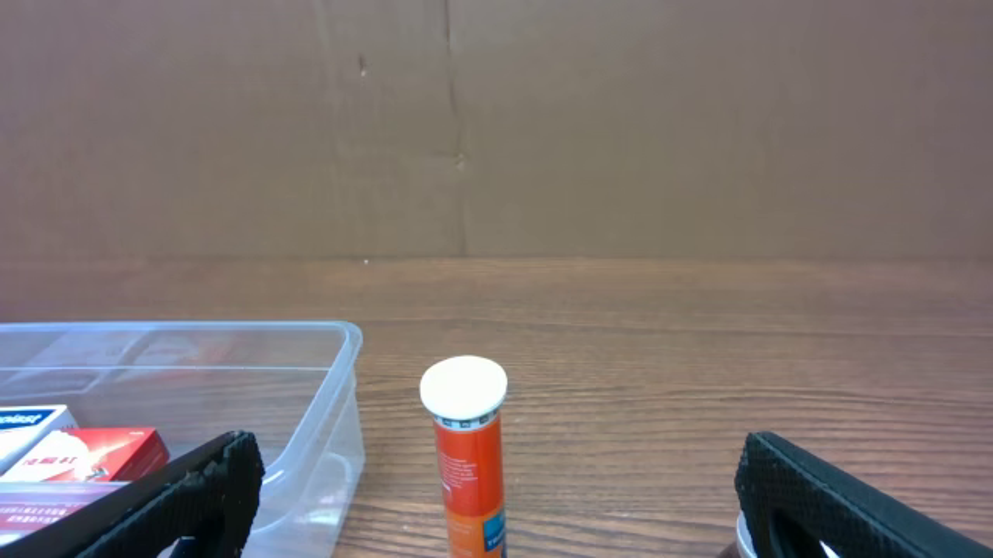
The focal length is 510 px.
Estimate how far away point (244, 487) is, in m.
0.09
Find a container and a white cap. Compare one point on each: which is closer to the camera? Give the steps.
Container: at (194, 378), depth ≈ 34.6 cm
White cap: at (463, 385), depth ≈ 19.7 cm
Comparison: 19.7 < 34.6
Closer to the camera: white cap
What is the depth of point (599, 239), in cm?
61.6
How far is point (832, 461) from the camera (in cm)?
32.3
